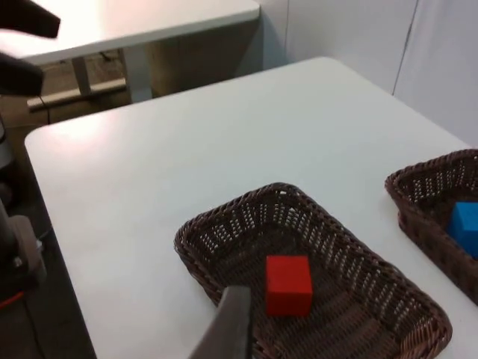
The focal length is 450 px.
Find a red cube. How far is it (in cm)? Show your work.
Pixel: (287, 283)
Endpoints: (289, 255), (289, 315)
Apparent span = 315 - 255 = 60 px
Physical span ≈ 6.9 cm
Depth = focal length × physical span / apparent span = 450 × 6.9 / 60 = 51.8 cm
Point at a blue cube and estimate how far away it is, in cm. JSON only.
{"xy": [464, 226], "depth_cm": 56.9}
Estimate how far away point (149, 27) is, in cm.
116.3
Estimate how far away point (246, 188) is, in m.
0.719
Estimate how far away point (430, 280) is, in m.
0.588
